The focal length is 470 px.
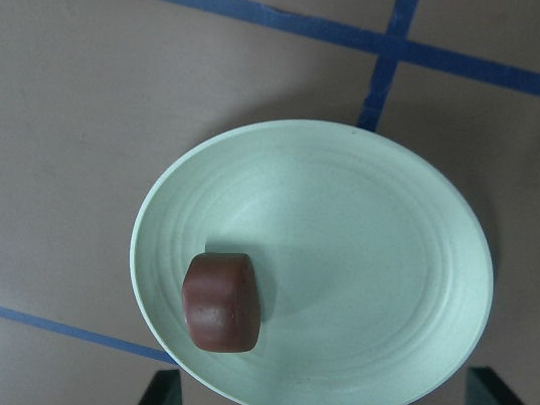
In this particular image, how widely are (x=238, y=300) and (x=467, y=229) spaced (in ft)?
0.411

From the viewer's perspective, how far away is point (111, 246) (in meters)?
0.297

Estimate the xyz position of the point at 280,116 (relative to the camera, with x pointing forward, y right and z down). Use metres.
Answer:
(0.242, 0.005, -0.045)

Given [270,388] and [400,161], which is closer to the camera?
[400,161]

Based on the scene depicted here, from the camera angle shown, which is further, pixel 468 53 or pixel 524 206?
pixel 524 206

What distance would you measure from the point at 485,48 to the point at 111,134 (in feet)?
0.646

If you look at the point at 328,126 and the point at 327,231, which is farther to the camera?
the point at 327,231

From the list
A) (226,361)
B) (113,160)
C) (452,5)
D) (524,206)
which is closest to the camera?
(452,5)

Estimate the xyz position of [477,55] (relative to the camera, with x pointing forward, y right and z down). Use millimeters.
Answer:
(213, 96, -68)

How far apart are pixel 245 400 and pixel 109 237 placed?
137mm

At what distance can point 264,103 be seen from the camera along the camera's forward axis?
0.240 m

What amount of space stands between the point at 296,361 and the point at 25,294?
0.193 meters

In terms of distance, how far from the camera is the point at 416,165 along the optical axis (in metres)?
0.217

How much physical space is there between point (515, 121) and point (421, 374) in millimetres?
156

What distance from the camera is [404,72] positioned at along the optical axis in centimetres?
22.2

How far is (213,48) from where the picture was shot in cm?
23.3

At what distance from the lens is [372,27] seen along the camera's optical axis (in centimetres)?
21.6

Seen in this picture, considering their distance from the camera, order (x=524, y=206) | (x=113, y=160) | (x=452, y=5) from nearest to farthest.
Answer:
1. (x=452, y=5)
2. (x=524, y=206)
3. (x=113, y=160)

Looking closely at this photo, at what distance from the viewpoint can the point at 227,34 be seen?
0.229 m

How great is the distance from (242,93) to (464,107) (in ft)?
0.360

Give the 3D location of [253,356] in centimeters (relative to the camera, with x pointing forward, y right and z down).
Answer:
(30.8, -1.1, 10.2)

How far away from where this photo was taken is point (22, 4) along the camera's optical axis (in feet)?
0.787

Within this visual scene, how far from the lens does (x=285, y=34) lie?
224 mm
